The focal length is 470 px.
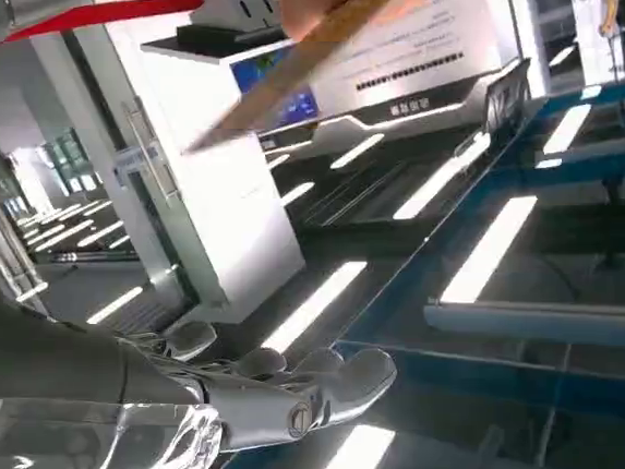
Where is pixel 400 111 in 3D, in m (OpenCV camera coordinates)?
(1.193, -1.681, 6.584)

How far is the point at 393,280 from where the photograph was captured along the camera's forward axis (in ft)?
9.542

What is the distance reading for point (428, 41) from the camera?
6.273m

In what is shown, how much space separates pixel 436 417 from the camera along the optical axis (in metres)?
2.219

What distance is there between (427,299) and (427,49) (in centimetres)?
447.4

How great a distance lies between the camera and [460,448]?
2050mm

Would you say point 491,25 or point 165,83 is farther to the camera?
point 491,25

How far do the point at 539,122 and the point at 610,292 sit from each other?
93.56 inches

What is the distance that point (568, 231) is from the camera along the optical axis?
3.511m

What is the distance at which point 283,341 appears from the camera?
297.8 centimetres

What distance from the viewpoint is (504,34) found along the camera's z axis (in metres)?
5.934

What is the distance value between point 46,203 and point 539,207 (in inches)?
178.19

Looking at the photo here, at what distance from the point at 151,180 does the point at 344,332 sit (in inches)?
71.80

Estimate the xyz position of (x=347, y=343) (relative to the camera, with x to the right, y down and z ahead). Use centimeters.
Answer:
(18.2, 58.7, 256.7)

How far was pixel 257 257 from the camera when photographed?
3.689 meters

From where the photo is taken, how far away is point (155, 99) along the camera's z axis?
3.128 metres

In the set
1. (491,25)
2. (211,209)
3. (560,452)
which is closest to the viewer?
(560,452)

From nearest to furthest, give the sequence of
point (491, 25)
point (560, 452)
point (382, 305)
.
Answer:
point (560, 452) < point (382, 305) < point (491, 25)

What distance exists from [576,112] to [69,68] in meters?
4.516

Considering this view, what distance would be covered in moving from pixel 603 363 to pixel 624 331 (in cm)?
20.1

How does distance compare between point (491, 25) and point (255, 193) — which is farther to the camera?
point (491, 25)

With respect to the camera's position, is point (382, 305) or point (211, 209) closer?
point (382, 305)

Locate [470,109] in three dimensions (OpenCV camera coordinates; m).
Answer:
(1.923, -1.532, 5.948)
